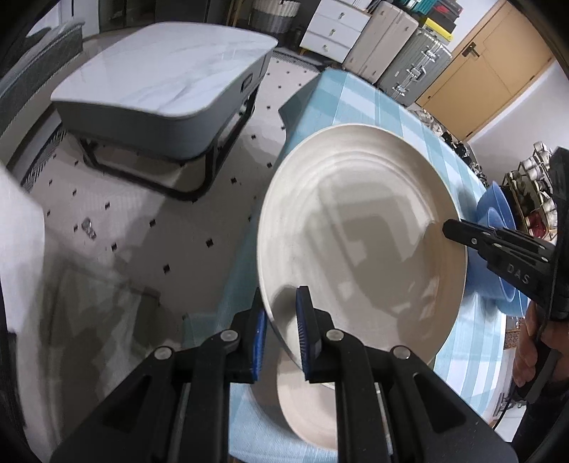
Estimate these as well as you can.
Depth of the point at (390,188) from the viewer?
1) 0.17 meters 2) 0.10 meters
1)
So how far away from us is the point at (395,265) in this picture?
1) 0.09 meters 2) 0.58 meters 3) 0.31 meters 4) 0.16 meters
4)
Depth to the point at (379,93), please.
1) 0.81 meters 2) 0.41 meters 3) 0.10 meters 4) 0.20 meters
2)
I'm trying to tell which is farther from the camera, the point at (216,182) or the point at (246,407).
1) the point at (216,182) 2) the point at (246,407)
1)
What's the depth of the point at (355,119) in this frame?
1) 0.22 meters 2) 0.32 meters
2)
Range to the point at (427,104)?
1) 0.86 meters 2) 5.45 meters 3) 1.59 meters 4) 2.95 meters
3)
